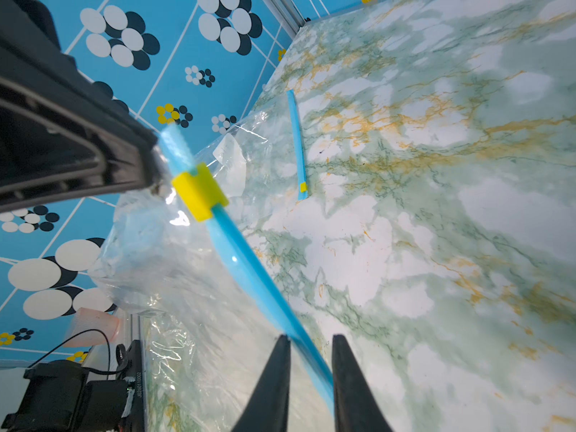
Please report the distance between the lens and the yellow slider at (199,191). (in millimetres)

71 mm

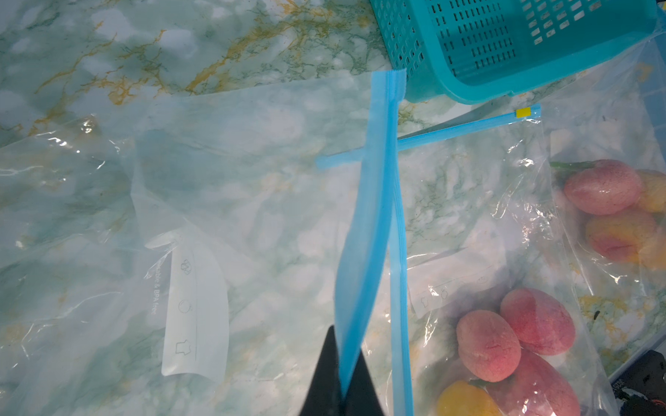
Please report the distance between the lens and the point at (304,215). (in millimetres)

260 mm

